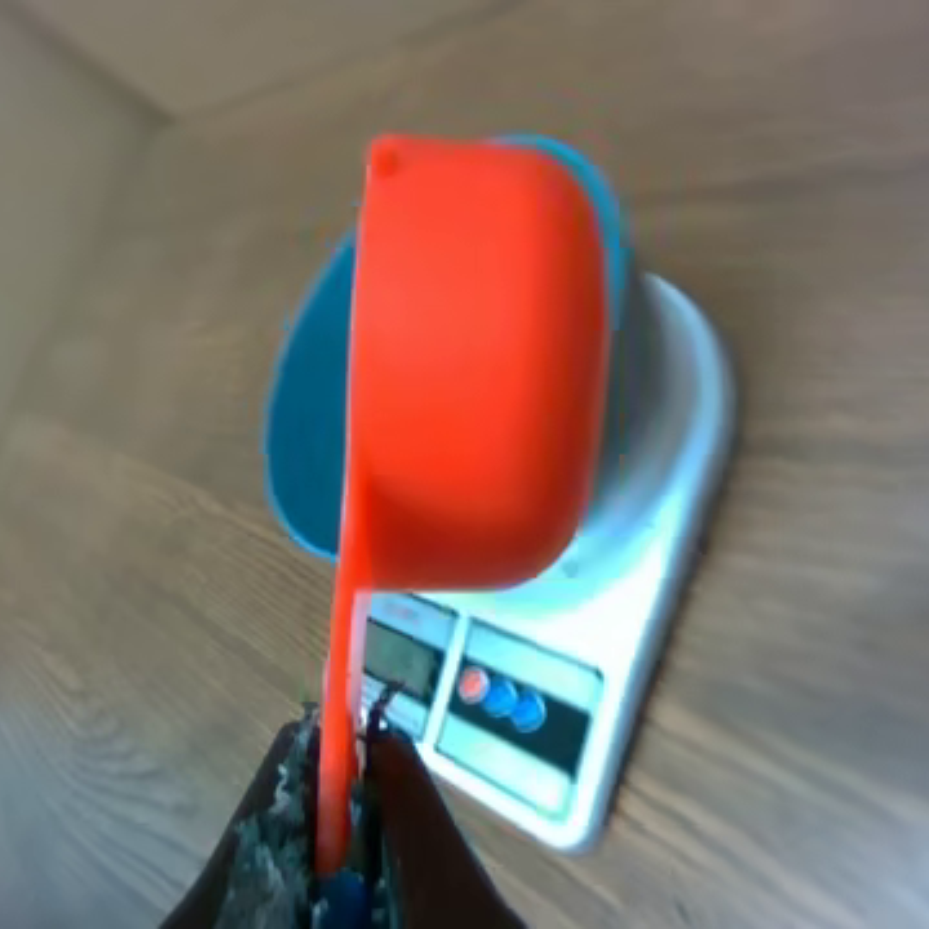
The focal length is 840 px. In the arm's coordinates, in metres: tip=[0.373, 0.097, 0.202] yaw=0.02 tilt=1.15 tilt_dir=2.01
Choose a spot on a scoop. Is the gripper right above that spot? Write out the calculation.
Scoop: at (478, 326)
Where the gripper would land: (883, 895)
Error right in the image ≈ 0.030 m, ignoring height (the point only appears left of the landing spot because of the viewpoint)
Error up in the image ≈ 0.037 m
Image right, in the arm's axes = (cos(yaw), sin(yaw)) = (cos(0.02), sin(0.02)) = (1.000, 0.020)
Image up, in the arm's axes = (-sin(yaw), cos(yaw)) = (-0.020, 1.000)
Move = error right * image right + error up * image up = 0.030 * (1.000, 0.020) + 0.037 * (-0.020, 1.000) = (0.029, 0.038) m
New position = tip + move = (0.373, 0.097) + (0.029, 0.038) = (0.402, 0.135) m
Length of the move = sqrt(0.029^2 + 0.038^2) = 0.048 m
Lined up (within 0.02 m)? 0.048 >= 0.02, so no
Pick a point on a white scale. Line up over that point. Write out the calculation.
White scale: at (522, 661)
Where the gripper would land: (883, 895)
Error right in the image ≈ -0.096 m
Error up in the image ≈ 0.083 m
Image right, in the arm's axes = (cos(yaw), sin(yaw)) = (cos(0.02), sin(0.02)) = (1.000, 0.020)
Image up, in the arm's axes = (-sin(yaw), cos(yaw)) = (-0.020, 1.000)
Move = error right * image right + error up * image up = -0.096 * (1.000, 0.020) + 0.083 * (-0.020, 1.000) = (-0.098, 0.081) m
New position = tip + move = (0.373, 0.097) + (-0.098, 0.081) = (0.275, 0.178) m
Length of the move = sqrt((-0.098)^2 + 0.081^2) = 0.127 m
Lined up before moving (within 0.02 m)? 0.127 >= 0.02, so no
